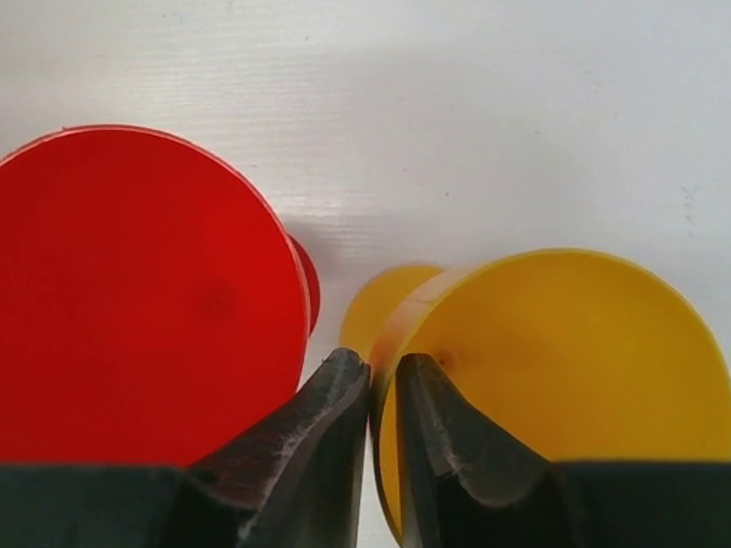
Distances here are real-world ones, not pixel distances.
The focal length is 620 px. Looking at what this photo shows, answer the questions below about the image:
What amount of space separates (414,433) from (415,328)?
4.7 centimetres

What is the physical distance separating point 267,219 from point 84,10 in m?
0.224

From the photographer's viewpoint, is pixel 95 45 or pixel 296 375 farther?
pixel 95 45

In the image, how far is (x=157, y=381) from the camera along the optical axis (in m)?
0.146

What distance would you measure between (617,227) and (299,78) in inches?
6.70

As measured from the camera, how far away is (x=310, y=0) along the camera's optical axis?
29.8 cm

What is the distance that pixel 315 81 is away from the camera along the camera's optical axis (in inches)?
11.73

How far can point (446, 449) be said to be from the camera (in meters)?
0.084

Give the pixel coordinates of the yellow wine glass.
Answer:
[570, 355]

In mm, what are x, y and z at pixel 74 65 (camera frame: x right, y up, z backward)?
(-136, 97, -296)

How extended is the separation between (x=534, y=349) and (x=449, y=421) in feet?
0.260

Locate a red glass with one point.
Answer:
(110, 290)

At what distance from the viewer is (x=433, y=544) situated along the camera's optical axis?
7.6cm

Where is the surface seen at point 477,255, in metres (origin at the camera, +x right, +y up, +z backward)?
(0.055, 0.009, -0.300)

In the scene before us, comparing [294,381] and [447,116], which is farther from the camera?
[447,116]

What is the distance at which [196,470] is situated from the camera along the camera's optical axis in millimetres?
77

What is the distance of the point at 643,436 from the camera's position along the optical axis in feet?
0.505

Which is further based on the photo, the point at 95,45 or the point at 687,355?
the point at 95,45

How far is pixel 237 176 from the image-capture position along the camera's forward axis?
0.133 m
